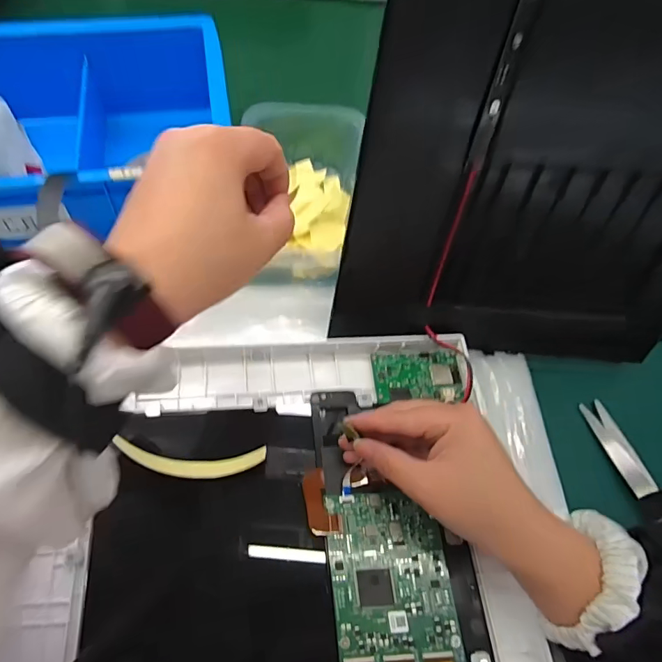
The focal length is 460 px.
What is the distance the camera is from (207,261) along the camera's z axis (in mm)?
180

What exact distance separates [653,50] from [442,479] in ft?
0.772

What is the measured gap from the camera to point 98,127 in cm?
43.4

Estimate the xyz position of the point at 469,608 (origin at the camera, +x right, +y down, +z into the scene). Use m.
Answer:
(0.080, 0.164, 0.263)

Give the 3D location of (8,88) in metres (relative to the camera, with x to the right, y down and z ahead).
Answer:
(-0.267, -0.197, 0.368)

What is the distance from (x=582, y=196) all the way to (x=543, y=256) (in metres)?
0.041

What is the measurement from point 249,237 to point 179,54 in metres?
0.369

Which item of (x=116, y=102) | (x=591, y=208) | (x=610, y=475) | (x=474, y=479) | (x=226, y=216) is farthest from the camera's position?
(x=116, y=102)

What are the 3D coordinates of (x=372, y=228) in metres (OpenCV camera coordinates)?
(0.023, -0.062, 0.299)

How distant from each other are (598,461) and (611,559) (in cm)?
12.2

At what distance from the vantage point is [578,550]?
0.778 feet

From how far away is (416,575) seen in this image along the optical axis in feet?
0.869

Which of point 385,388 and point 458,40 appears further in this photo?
point 385,388

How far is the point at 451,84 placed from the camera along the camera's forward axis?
25.8 cm

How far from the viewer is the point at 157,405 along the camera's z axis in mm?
305

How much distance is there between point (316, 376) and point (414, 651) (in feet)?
0.597

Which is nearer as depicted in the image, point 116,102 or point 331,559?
point 331,559

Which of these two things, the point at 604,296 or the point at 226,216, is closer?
the point at 226,216

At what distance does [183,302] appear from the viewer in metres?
0.176

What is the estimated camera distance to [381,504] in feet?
0.931

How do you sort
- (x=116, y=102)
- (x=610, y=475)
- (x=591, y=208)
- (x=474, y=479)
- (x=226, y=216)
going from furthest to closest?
(x=116, y=102)
(x=610, y=475)
(x=591, y=208)
(x=474, y=479)
(x=226, y=216)

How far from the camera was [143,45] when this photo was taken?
0.438 m

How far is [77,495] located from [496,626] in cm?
24.7
